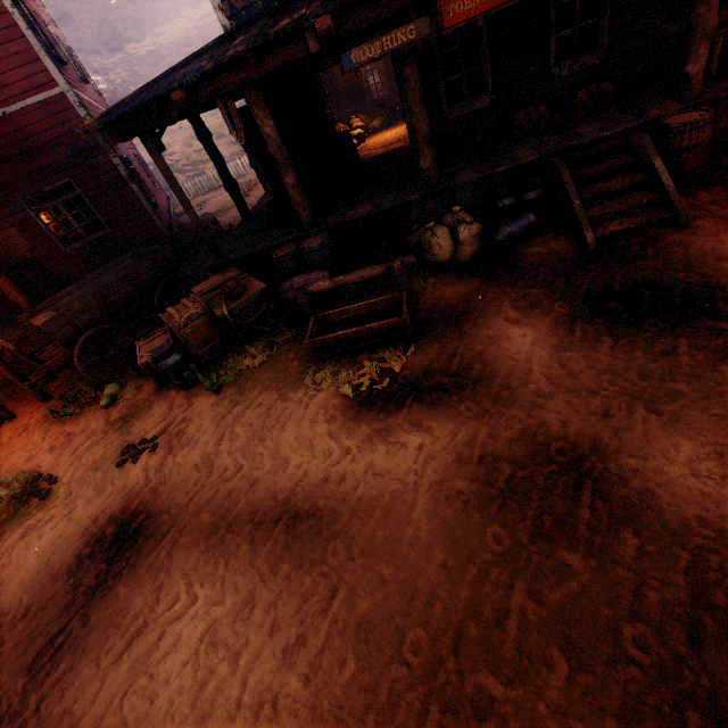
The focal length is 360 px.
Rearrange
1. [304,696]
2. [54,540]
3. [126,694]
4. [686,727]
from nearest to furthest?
[686,727], [304,696], [126,694], [54,540]

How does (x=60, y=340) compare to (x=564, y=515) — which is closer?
(x=564, y=515)

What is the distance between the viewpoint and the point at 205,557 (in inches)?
145

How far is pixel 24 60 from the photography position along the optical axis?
340 inches

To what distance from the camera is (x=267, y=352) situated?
6.20 metres

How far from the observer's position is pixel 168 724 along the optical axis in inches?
107

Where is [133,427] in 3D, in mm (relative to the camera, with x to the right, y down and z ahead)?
(-3740, 1025, 5910)

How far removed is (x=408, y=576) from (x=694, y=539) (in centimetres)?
202

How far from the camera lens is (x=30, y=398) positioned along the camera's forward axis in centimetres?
825

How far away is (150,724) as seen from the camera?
2770 mm

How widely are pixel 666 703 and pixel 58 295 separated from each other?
10.3 metres

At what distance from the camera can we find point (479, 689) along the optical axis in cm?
231

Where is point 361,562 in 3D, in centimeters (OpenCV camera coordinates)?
(-2, 171, 313)

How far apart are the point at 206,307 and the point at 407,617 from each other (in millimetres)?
5376

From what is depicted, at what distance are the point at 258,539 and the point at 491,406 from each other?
9.03 ft

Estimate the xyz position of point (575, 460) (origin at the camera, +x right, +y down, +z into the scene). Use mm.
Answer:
(1849, 842, 3189)

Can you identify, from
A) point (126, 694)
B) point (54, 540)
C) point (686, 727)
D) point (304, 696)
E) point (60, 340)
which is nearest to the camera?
point (686, 727)

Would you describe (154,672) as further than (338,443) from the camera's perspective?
No

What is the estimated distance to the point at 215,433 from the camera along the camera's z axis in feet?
16.7

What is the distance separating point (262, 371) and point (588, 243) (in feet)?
17.3

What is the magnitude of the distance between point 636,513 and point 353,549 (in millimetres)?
2262

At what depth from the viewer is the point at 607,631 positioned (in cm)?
231

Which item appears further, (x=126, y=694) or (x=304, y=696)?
(x=126, y=694)
